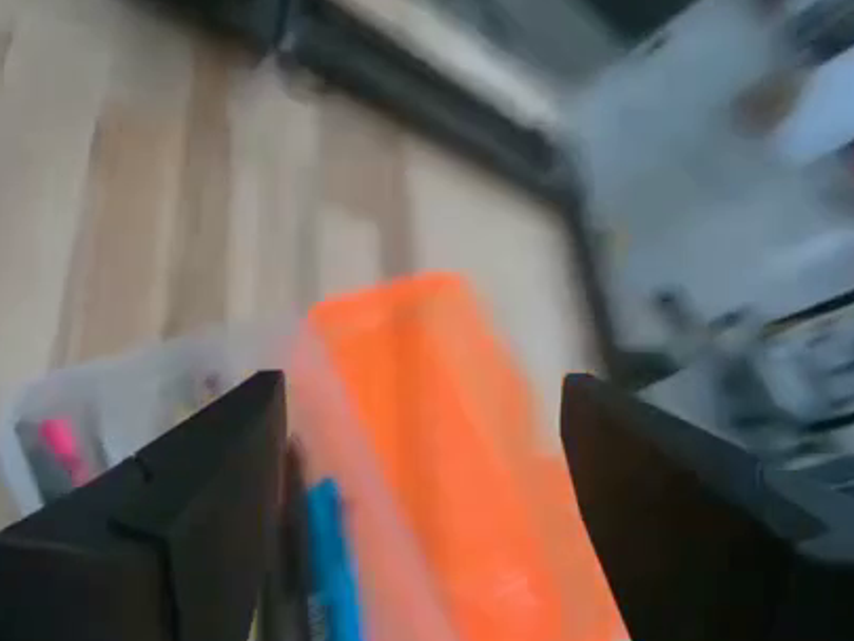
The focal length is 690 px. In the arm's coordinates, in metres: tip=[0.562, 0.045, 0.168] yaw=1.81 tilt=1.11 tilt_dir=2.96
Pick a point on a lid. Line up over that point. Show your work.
Lid: pixel (443, 448)
Spot straight below the gripper: (45, 575)
Error right in the picture ≈ 0.190 m
Error up in the picture ≈ 0.090 m
Picture right, in the arm's axes = (cos(yaw), sin(yaw)) = (cos(1.81), sin(1.81)) = (-0.237, 0.972)
Picture up, in the arm's axes = (-sin(yaw), cos(yaw)) = (-0.972, -0.237)
Move = error right × picture right + error up × picture up = 0.190 × (-0.237, 0.972) + 0.090 × (-0.972, -0.237) = (-0.133, 0.163) m
Goal = tip + move = (0.562, 0.045) + (-0.133, 0.163) = (0.429, 0.208) m
Distance to move = √((-0.133)² + 0.163²) = 0.210 m
Lined up before moving (within 0.02 m)? 0.210 ≥ 0.02, so no
